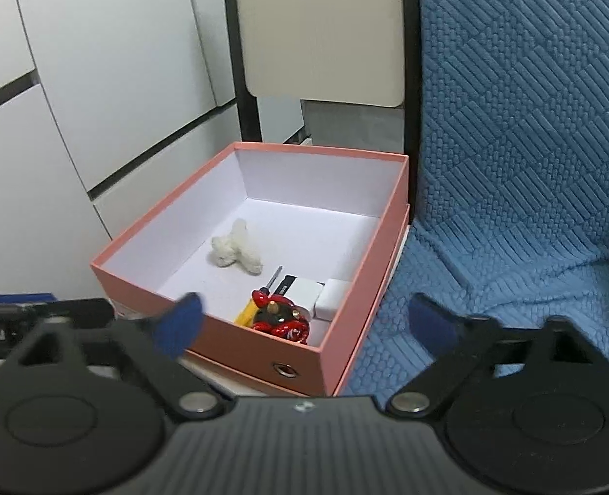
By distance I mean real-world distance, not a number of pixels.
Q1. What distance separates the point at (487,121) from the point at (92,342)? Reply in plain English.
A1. The distance is about 19.2 in.

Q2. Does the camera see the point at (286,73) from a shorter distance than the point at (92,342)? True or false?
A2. false

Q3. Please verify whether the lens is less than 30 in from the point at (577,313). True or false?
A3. true

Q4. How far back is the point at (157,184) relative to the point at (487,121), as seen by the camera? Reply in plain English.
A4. 10.6 in farther.

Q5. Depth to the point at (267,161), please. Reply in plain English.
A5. Around 23.8 in.

